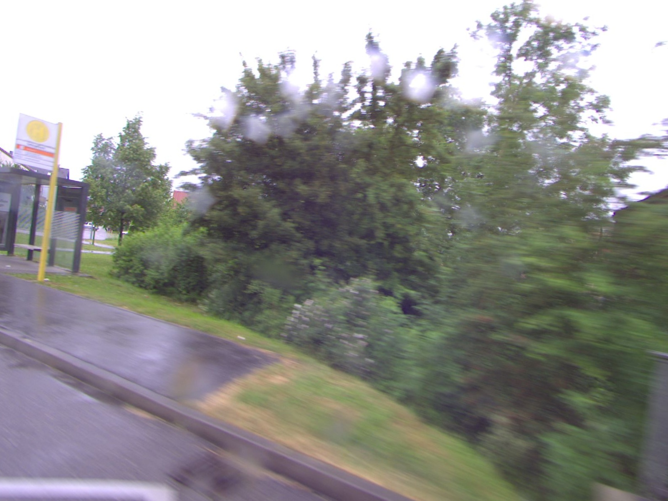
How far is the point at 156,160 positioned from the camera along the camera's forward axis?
20.7 meters

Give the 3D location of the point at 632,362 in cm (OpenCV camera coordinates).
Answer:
(260, 94, 350)

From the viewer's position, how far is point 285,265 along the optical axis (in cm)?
979

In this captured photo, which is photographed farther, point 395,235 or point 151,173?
point 151,173

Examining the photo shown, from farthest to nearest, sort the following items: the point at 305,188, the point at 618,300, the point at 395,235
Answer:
the point at 395,235 → the point at 305,188 → the point at 618,300

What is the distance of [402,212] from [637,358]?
24.7ft

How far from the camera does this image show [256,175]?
9895 millimetres

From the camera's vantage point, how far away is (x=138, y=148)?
64.7 feet

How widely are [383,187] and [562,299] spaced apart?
22.6 feet

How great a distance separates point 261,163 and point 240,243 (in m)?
1.99

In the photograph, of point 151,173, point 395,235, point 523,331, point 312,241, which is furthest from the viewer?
point 151,173

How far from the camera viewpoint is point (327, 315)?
23.3 ft

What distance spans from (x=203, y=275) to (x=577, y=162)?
11472mm

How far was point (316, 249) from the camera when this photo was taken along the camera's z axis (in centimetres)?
1134

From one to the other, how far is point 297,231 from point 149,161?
1234 cm

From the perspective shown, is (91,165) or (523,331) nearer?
(523,331)

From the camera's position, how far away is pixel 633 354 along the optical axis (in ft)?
11.0

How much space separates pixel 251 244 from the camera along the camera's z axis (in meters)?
10.8

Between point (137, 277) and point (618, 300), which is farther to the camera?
point (137, 277)

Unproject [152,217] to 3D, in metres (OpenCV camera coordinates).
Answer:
(-8.91, -1.56, 20.50)

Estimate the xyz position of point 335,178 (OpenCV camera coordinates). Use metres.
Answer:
(0.03, -1.79, 10.72)

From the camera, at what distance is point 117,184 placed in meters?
20.6

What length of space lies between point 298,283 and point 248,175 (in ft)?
9.21
